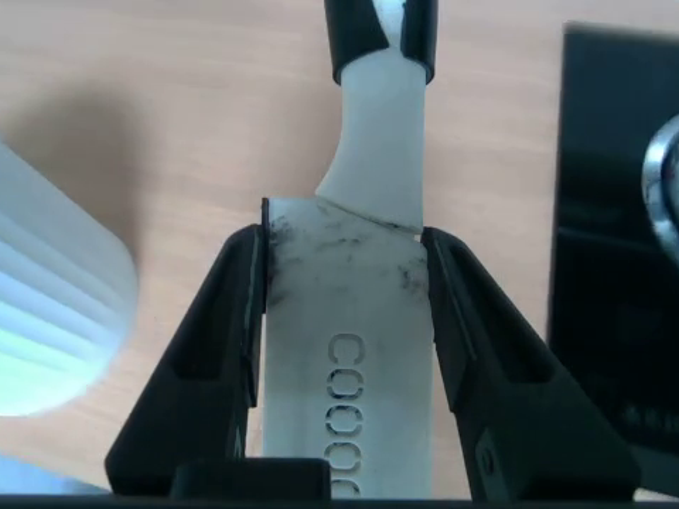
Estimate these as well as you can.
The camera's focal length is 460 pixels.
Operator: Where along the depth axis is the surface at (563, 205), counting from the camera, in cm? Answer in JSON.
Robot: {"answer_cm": 45.1}
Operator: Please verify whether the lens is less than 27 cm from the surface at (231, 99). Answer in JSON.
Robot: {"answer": false}
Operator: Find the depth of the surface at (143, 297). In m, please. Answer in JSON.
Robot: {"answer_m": 0.405}
